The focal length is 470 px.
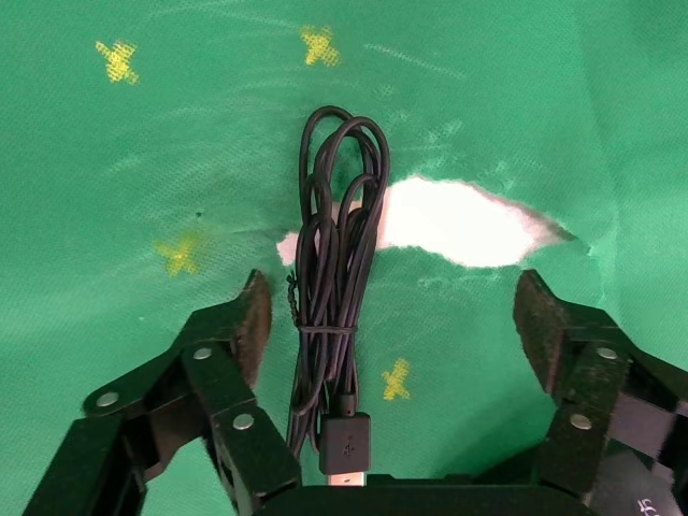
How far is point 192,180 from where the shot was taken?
168mm

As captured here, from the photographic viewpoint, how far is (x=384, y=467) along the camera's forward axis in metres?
0.18

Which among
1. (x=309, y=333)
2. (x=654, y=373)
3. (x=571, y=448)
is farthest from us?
(x=309, y=333)

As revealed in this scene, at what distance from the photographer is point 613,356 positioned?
0.10m

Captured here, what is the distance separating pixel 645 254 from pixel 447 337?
0.09m

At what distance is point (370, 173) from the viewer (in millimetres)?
164

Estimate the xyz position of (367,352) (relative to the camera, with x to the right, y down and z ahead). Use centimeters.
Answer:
(0.9, 3.6, 17.9)

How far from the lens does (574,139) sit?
174 mm

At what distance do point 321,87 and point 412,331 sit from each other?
0.10m

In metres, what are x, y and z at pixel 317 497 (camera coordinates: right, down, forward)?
(-0.004, 0.036, 0.070)

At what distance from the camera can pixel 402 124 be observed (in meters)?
0.17

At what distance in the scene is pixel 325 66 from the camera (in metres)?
0.17

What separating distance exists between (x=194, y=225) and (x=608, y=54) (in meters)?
0.17

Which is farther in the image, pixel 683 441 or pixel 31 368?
pixel 31 368

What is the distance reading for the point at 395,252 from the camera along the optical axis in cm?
17.5

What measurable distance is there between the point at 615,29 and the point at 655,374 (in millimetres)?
136

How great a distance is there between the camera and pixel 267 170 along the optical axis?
16.9cm

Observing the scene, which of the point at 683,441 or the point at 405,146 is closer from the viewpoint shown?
the point at 683,441

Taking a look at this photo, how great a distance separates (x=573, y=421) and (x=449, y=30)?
0.459 feet

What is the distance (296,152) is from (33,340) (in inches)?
4.55

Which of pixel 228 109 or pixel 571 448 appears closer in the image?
pixel 571 448

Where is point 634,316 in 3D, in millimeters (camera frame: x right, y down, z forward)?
(117, 23, 182)

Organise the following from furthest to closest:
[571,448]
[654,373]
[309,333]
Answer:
1. [309,333]
2. [654,373]
3. [571,448]
